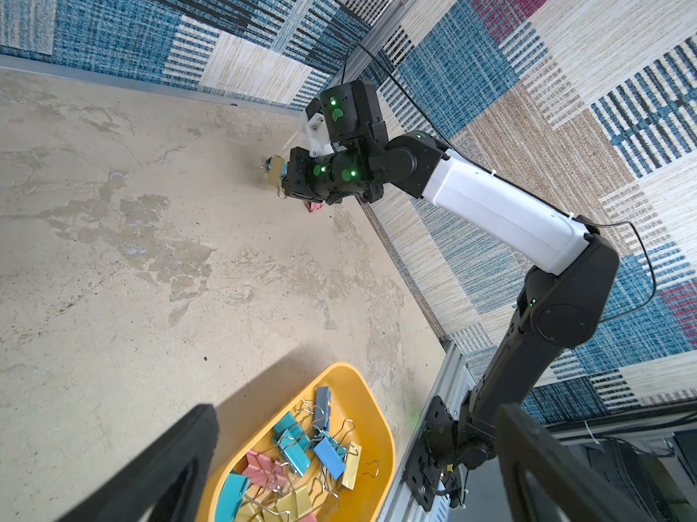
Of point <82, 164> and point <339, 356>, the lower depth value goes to point <82, 164>.
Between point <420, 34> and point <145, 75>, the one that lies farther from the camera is point <420, 34>.
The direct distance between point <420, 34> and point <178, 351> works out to 75.1 centimetres.
